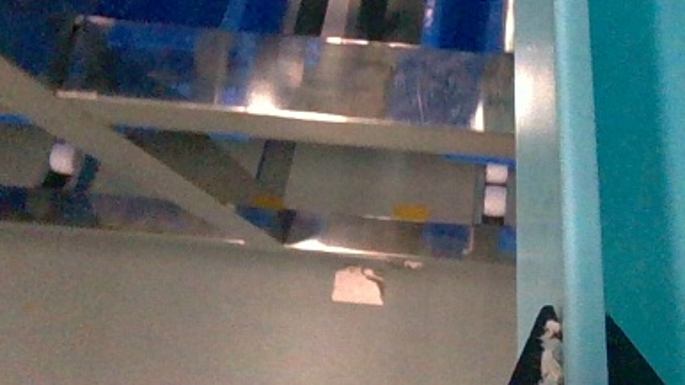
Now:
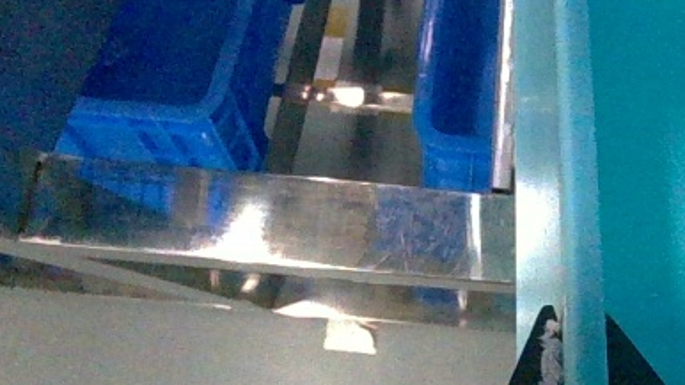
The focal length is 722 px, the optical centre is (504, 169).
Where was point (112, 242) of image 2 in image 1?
[143, 97]
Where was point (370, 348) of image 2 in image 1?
[377, 300]
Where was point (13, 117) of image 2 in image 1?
out of view
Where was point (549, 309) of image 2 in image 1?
on the gripper
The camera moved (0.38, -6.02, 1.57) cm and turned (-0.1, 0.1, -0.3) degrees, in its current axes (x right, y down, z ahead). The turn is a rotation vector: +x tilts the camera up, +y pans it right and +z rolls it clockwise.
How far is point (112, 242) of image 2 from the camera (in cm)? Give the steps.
Same point in image 1: (143, 97)
Lens distortion: small
Corrected for the turn = (143, 97) rotated by (0.1, -0.1, 0.3) degrees = (142, 94)
Shift in y = 94 - 242 = -148 px
Pixels from centre = 94 - 169 = -75 px
Depth = (focal length * move down - pixels from centre * move ahead) / shift = (722 * (-6.02) - (-75) * 1.57) / (-148) = (-4346.44 - (-117.75)) / (-148) = -4228.69 / (-148) = 28.6 cm
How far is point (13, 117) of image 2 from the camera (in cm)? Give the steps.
Same point in image 1: out of view, so can't triangulate
Depth ≈ 28.6 cm
